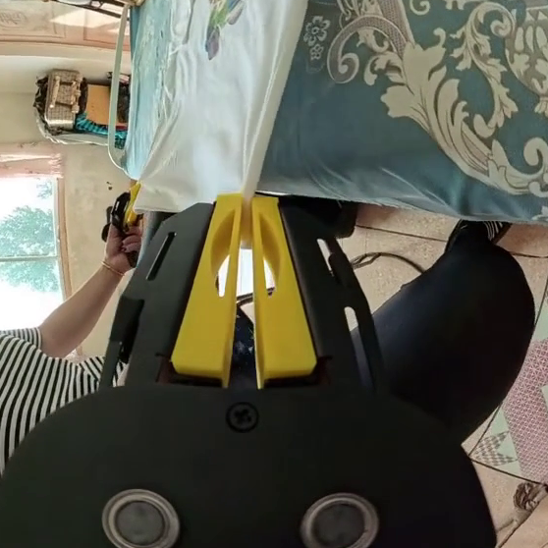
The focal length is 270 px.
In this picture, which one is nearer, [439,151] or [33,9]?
[439,151]

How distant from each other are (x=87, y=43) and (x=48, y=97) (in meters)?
0.765

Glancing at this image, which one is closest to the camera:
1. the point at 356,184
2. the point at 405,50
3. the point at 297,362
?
the point at 297,362

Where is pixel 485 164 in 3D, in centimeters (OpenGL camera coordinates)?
(17.7, 7.6, -17.6)

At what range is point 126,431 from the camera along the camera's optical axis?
4.7cm

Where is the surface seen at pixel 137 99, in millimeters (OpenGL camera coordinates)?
(-689, 845, -1065)

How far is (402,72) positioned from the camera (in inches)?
7.82

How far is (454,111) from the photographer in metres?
0.175

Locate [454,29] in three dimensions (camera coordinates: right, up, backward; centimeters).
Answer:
(17.1, 19.7, -14.7)

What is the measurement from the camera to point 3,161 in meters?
2.282

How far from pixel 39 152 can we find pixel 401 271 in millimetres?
4186

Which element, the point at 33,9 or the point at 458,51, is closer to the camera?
the point at 458,51

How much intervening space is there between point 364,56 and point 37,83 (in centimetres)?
359.4

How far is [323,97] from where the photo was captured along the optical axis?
277 millimetres

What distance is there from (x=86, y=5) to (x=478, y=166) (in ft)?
7.422

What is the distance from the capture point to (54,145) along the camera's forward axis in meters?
2.630

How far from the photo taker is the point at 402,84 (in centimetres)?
20.3

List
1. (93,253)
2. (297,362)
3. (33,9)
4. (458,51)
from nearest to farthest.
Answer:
(297,362), (458,51), (33,9), (93,253)

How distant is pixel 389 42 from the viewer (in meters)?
0.198

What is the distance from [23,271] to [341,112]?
486.2cm

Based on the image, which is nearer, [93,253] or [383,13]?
[383,13]

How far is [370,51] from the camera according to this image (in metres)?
0.217

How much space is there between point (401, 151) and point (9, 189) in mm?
4552
